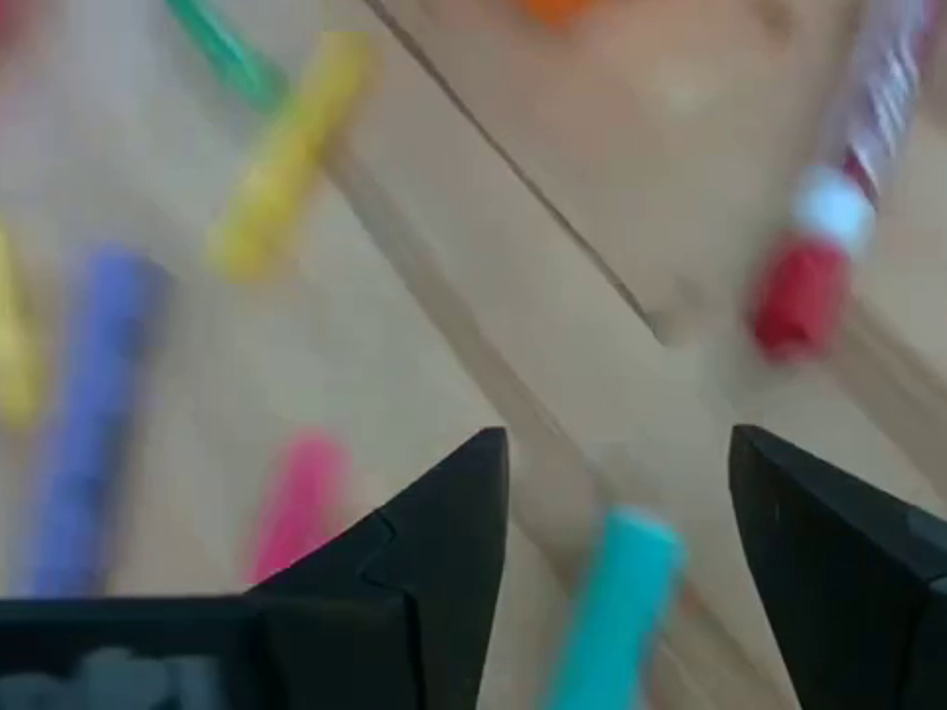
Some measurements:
If a robot mixed up left and right and fetched what it thought was the left one of the teal marker at (624, 602) and the yellow marker at (251, 237) in this image, which would it bring, the yellow marker at (251, 237) or the teal marker at (624, 602)?
(a) the teal marker
(b) the yellow marker
Answer:
a
To push the teal marker at (624, 602) toward the yellow marker at (251, 237), should I put my hand on the right or left side of the teal marker at (624, 602), as seen from the camera?
(a) right
(b) left
Answer:
a
Suppose the wrist-camera picture is spun 180 degrees. Of the teal marker at (624, 602) or the yellow marker at (251, 237), which ends up closer to the image's top?
(a) the yellow marker
(b) the teal marker
Answer:
b
